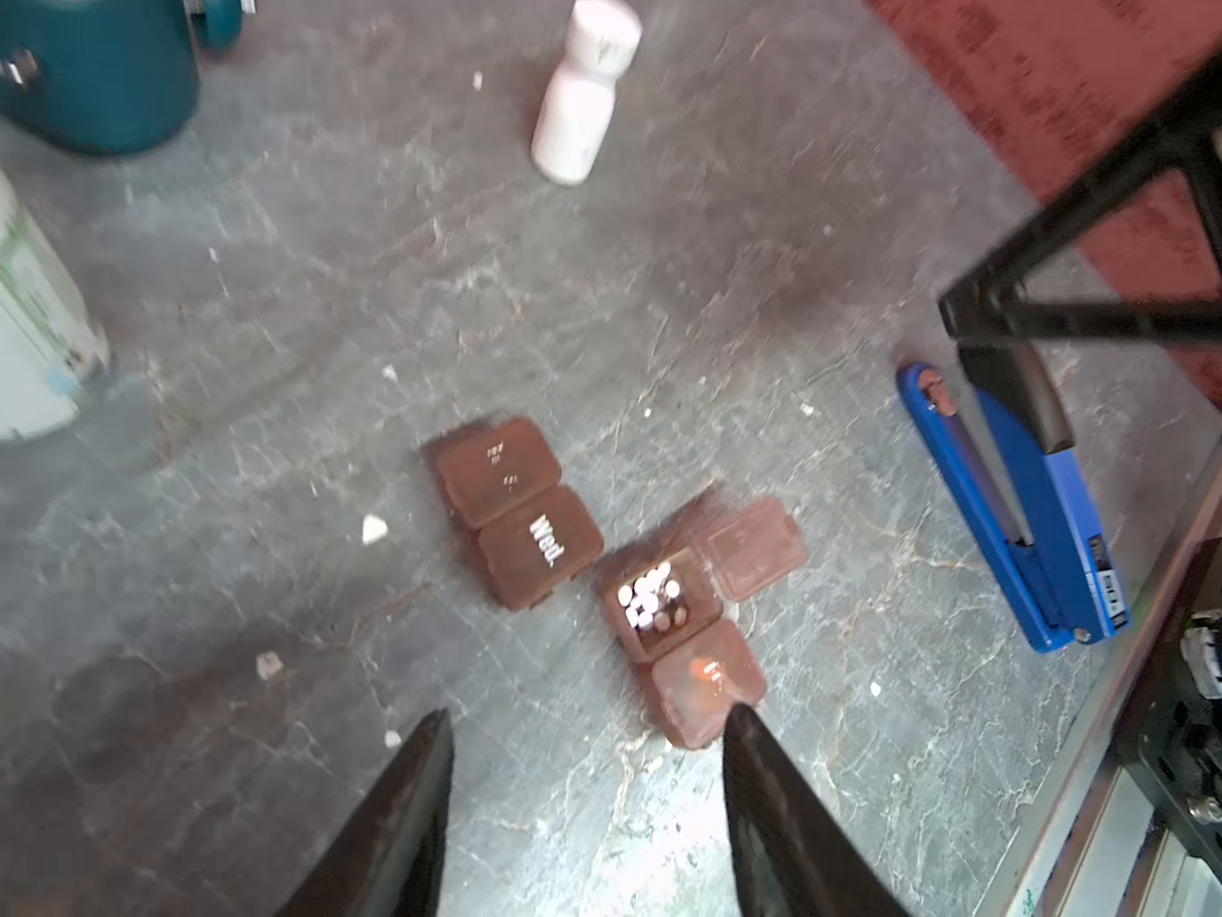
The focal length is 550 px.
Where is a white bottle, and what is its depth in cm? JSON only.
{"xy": [607, 28], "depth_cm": 24.0}
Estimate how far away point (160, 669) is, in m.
0.161
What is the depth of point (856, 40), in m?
0.497
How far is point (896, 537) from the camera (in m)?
0.276
